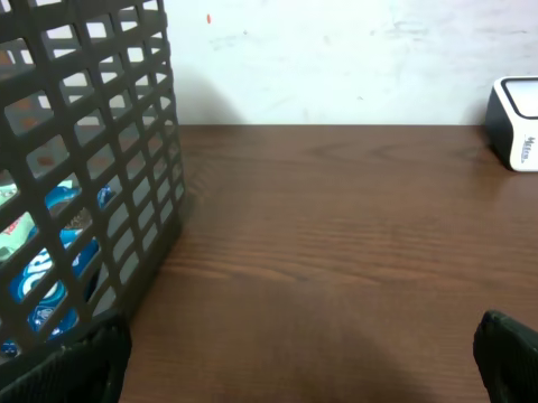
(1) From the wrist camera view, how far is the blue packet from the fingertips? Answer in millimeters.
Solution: That's about 164 mm.
